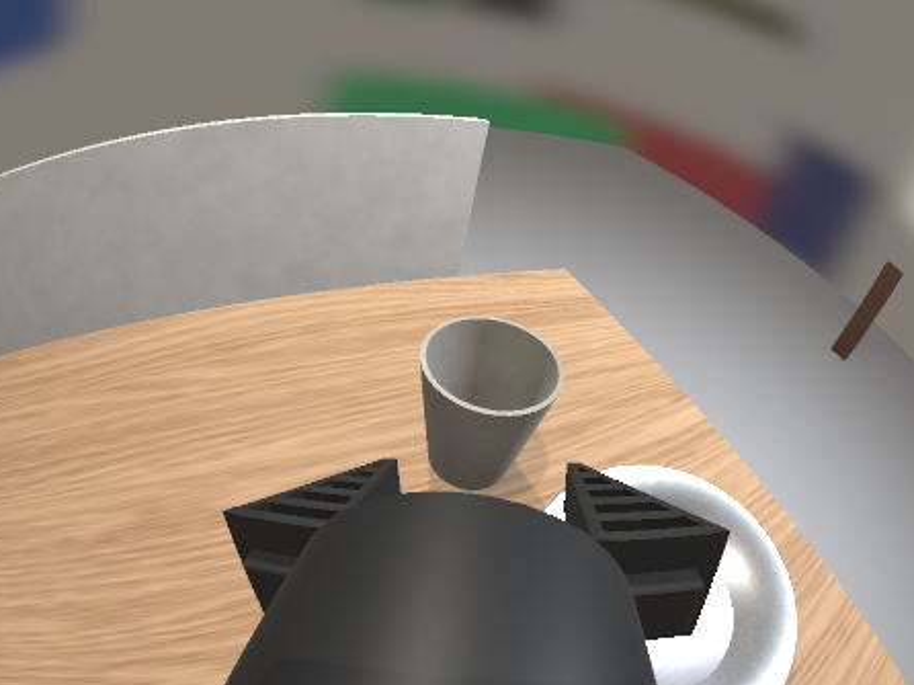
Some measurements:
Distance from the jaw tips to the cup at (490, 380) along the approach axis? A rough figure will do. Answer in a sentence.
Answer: I'd say 16 centimeters.
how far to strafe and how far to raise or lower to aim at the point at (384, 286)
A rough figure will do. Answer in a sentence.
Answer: 12 centimeters left and 2 centimeters up should do it.
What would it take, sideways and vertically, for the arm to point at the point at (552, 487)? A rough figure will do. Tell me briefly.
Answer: Roughly 3 centimeters right and 9 centimeters down.
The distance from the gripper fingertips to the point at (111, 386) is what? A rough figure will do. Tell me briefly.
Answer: Around 33 centimeters, I'd say.
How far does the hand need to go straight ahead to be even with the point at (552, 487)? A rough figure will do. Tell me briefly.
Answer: Approx. 14 centimeters.
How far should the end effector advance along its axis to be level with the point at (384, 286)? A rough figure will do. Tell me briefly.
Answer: Looks like 31 centimeters.
